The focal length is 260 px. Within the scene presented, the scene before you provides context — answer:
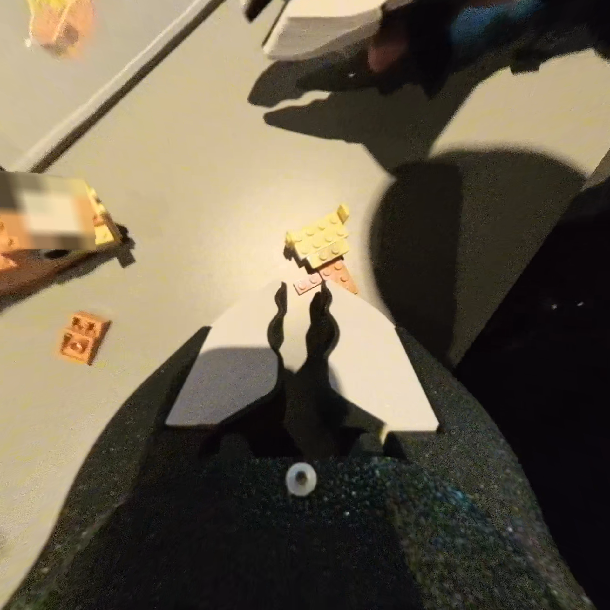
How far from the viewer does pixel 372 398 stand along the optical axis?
0.225 feet

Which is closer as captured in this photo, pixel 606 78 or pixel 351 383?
pixel 351 383

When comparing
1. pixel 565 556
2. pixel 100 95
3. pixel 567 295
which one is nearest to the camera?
pixel 565 556

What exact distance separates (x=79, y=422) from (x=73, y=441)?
0.033 feet

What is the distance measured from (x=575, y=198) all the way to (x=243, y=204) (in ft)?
0.795

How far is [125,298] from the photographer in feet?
0.478

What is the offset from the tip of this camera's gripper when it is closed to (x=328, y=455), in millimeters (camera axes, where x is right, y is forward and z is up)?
(15, 9, -100)

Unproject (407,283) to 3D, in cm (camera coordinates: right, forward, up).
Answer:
(6.6, 16.6, 1.4)

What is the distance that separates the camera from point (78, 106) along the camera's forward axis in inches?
5.77

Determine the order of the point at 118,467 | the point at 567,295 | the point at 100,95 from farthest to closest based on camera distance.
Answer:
the point at 567,295 → the point at 100,95 → the point at 118,467

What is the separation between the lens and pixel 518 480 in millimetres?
53

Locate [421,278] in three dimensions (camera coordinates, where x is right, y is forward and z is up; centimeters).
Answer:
(7.6, 16.7, 1.7)

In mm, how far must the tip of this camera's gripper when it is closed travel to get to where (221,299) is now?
50

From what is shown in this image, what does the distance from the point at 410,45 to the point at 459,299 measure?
14.4 centimetres

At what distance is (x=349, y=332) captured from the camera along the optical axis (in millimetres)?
91

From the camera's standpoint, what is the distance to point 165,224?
15.1 cm

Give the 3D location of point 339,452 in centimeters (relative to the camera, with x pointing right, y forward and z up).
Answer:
(2.0, 15.3, -8.8)

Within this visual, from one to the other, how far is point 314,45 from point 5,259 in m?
0.173

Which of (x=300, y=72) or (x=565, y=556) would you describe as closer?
(x=565, y=556)

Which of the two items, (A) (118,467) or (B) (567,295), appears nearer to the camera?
(A) (118,467)

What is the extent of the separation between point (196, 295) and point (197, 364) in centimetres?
8.2

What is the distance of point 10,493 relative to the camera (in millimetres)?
132

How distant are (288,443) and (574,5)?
35.8cm

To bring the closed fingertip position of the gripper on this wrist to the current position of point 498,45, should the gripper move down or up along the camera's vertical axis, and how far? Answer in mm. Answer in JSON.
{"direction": "up", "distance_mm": 177}

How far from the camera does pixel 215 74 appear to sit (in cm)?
16.1

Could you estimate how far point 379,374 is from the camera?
75 millimetres

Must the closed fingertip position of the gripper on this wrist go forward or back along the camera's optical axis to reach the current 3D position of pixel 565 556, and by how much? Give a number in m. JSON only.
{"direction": "back", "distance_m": 0.018}
